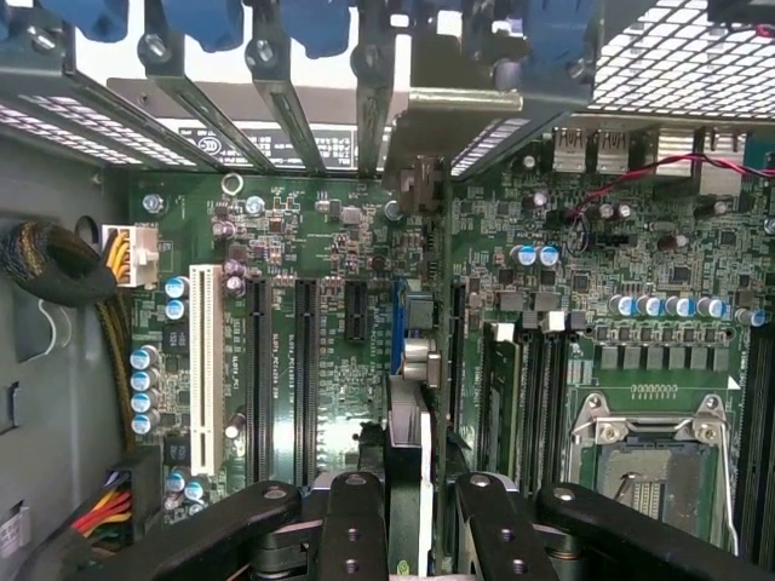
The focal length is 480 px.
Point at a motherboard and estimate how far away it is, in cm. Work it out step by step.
Location: (585, 333)
Endpoints: (134, 334), (746, 362)
Apparent size = √((746 - 134)² + (362 - 334)²) = 613 px
Physical size ≈ 27.3 cm
Depth = focal length × physical size / apparent size = 480 × 27.3 / 613 = 21.4 cm
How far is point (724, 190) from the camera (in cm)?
17.9
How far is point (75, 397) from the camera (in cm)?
17.5
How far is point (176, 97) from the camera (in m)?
0.10
